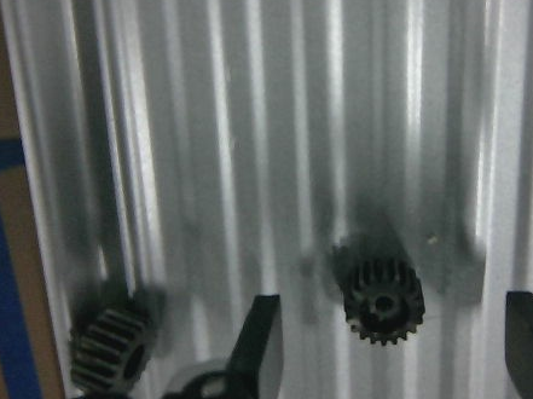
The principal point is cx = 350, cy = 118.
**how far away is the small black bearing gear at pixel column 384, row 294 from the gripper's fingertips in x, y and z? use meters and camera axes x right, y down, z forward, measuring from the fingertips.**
[-0.003, -0.010, -0.009]

